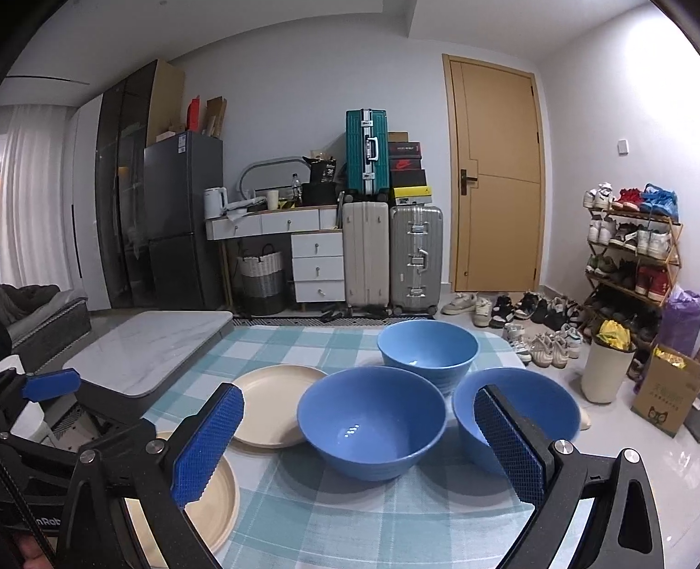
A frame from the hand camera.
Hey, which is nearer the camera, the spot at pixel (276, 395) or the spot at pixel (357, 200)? the spot at pixel (276, 395)
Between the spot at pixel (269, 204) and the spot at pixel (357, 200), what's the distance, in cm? roughly 58 cm
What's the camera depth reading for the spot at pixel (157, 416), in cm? roughly 36 cm
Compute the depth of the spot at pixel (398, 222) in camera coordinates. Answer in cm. roughly 173 cm
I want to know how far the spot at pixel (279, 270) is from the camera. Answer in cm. roughly 197 cm
